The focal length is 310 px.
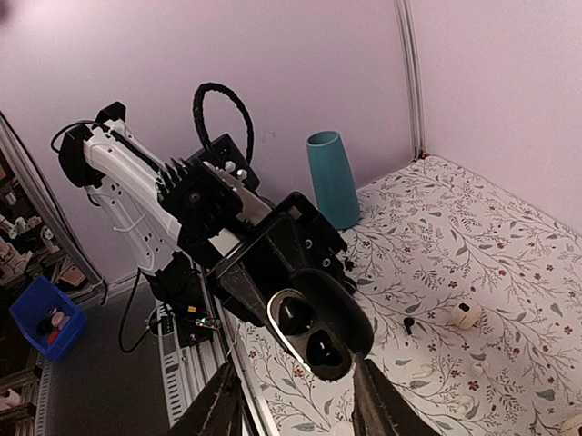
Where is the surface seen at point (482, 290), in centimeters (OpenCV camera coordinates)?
(34.0, 13.2, 47.2)

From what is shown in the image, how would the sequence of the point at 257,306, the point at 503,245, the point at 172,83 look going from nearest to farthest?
the point at 257,306
the point at 503,245
the point at 172,83

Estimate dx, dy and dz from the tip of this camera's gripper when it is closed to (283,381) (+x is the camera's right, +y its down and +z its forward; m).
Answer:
(-0.015, 0.210, 0.350)

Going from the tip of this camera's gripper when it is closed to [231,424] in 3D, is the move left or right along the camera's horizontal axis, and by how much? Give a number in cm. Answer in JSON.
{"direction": "left", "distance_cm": 2.1}

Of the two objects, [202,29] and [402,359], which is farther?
[202,29]

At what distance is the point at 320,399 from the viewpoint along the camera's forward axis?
1.332 feet

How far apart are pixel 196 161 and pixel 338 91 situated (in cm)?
66.9

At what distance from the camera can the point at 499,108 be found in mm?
577

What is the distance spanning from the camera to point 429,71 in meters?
0.733

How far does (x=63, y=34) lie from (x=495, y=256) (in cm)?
99.0

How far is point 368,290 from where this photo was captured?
21.67 inches

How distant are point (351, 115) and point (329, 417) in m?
0.703

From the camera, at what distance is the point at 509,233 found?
548mm

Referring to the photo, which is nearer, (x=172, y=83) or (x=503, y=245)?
(x=503, y=245)

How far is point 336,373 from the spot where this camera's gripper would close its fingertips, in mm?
46

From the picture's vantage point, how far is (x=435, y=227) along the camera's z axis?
631 millimetres

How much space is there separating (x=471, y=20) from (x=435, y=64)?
18.2 cm

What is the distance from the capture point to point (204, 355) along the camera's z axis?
51.4cm

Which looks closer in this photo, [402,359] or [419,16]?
[402,359]

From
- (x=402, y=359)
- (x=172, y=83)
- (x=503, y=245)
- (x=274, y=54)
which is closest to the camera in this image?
(x=402, y=359)

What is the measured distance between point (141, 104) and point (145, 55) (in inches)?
4.26

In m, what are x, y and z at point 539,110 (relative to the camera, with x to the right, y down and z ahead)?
(0.515, -0.220, 0.476)

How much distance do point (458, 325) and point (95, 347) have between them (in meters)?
0.745

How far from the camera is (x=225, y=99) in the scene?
2.151ft

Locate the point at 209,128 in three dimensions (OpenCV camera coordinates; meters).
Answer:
(-0.189, -0.201, 0.675)

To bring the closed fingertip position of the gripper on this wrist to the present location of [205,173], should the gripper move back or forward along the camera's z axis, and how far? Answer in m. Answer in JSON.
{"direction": "forward", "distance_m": 0.079}

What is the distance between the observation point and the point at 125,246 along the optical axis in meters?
0.720
